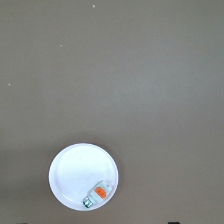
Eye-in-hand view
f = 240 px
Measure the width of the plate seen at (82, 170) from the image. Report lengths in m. 0.186 metres
